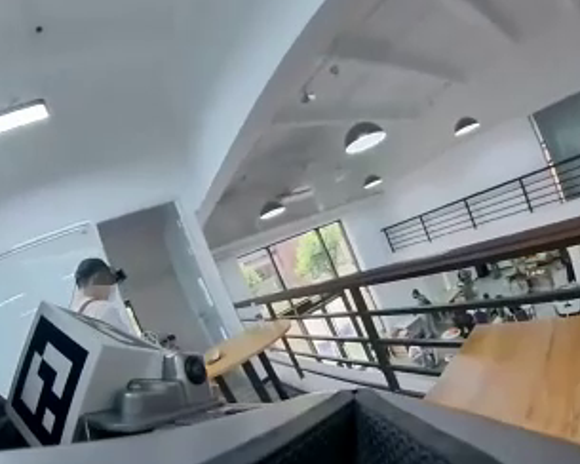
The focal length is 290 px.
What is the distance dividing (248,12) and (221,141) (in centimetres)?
96.2

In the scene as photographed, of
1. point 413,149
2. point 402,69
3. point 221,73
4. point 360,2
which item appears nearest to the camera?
point 360,2

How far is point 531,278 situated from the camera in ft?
19.06

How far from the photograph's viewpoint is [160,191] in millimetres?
3139

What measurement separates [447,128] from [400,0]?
12.098 ft

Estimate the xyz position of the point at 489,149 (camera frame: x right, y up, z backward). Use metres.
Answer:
(4.283, 1.940, -5.279)

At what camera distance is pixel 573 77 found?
133.42 inches

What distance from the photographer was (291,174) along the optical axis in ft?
21.58

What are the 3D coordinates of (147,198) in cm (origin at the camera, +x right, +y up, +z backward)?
(-152.5, 36.1, -306.3)

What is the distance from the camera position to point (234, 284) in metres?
6.61

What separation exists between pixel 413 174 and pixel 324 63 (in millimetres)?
4303

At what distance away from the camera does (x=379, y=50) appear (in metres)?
3.93

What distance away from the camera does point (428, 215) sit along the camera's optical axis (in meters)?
6.76

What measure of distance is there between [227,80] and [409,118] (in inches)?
216.87

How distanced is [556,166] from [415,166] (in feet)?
11.15

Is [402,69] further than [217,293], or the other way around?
[402,69]

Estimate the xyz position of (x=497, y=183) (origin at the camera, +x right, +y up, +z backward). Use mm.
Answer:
(4466, 1168, -5256)

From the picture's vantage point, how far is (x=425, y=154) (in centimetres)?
653.1

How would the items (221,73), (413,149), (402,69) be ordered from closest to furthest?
(221,73), (402,69), (413,149)

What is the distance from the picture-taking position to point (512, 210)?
5.04 m

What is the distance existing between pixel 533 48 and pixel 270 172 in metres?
5.94

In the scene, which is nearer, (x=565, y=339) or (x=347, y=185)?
(x=565, y=339)

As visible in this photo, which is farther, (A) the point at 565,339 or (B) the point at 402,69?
(B) the point at 402,69
